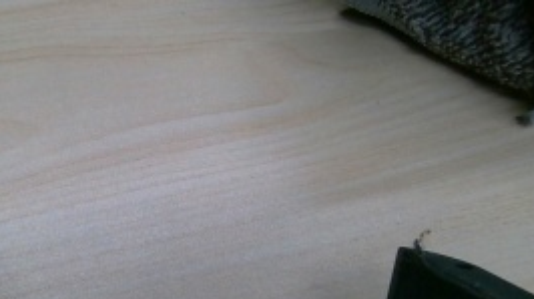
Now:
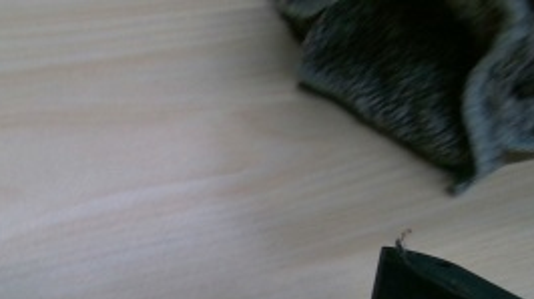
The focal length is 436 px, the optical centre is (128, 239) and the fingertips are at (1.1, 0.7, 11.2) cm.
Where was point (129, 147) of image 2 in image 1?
[154, 79]
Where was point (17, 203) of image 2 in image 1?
[31, 138]
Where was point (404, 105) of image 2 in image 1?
[468, 22]
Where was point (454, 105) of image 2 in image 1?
[531, 16]
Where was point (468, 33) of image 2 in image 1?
out of view
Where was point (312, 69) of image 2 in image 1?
out of view
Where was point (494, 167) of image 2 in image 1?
out of view
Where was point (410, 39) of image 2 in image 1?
out of view
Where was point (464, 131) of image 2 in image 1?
out of view
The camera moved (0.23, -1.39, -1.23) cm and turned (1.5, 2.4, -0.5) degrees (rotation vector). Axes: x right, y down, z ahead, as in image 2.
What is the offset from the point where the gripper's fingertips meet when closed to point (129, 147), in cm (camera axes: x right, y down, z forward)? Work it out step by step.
In image 1: (154, 79)
Lens distortion: small
With the camera's turn undone = (154, 79) rotated by (-1.5, -2.4, 0.5) degrees = (137, 92)
Disparity in y = 92 - 147 = -55 px
Pixels from centre = 92 - 239 = -147 px
Depth = (focal length * move down - pixels from centre * move ahead) / disparity = (436 * (-1.39) - (-147) * (-1.23)) / (-55) = (-606.04 - 180.81) / (-55) = -786.85 / (-55) = 14.3 cm
Right of the camera = (x - centre x) * depth / focal length = (129 - 128) * 14.3 / 436 = 0.0 cm
Down from the camera = (y - centre y) * depth / focal length = (147 - 239) * 14.3 / 436 = -3.0 cm
From the fingertips = (right, down, depth) - fingertips = (0.0, -3.0, 14.3) - (1.1, 0.7, 11.2) = (-1.1, -3.7, 3.1) cm
Between the fingers? no
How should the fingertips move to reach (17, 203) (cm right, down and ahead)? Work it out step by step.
In image 1: (31, 138)
Lens distortion: small
With the camera's turn undone = (31, 138) rotated by (-1.5, -2.4, 0.5) degrees = (13, 148)
Disparity in y = 148 - 203 = -55 px
Pixels from centre = 148 - 239 = -91 px
Depth = (focal length * move down - pixels from centre * move ahead) / disparity = (436 * (-1.39) - (-91) * (-1.23)) / (-55) = (-606.04 - 111.93) / (-55) = -717.97 / (-55) = 13.1 cm
Right of the camera = (x - centre x) * depth / focal length = (17 - 128) * 13.1 / 436 = -3.3 cm
Down from the camera = (y - centre y) * depth / focal length = (203 - 239) * 13.1 / 436 = -1.1 cm
From the fingertips = (right, down, depth) - fingertips = (-3.3, -1.1, 13.1) - (1.1, 0.7, 11.2) = (-4.4, -1.8, 1.9) cm
Between the fingers? no
